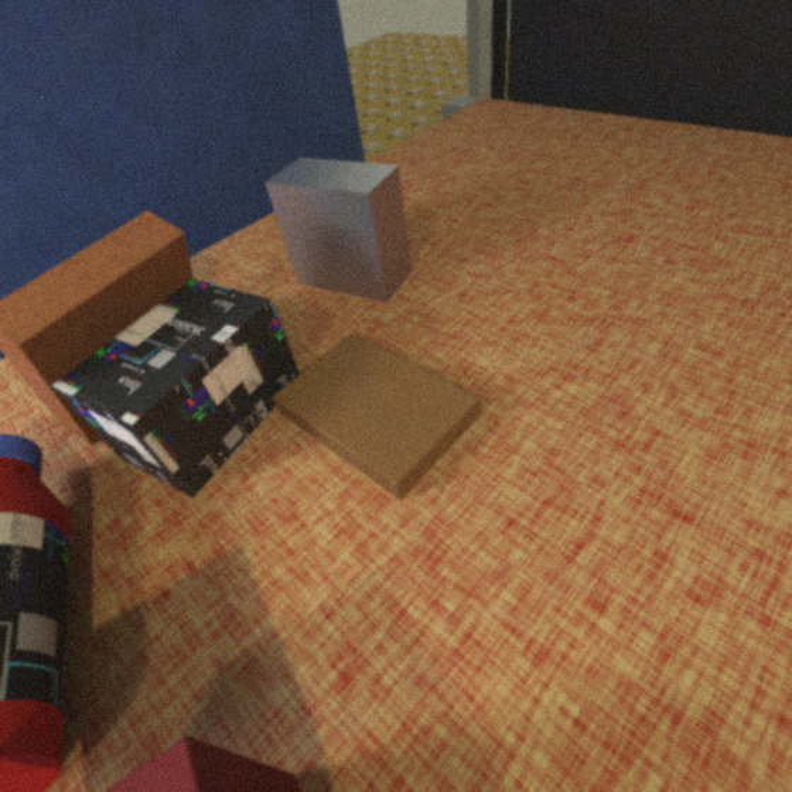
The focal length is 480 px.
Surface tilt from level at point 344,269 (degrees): 90°
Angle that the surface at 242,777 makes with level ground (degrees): 90°
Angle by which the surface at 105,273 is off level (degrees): 22°
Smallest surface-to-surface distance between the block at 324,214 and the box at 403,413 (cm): 5.0 cm
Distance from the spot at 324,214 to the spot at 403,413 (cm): 14.4 cm
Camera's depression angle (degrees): 47°
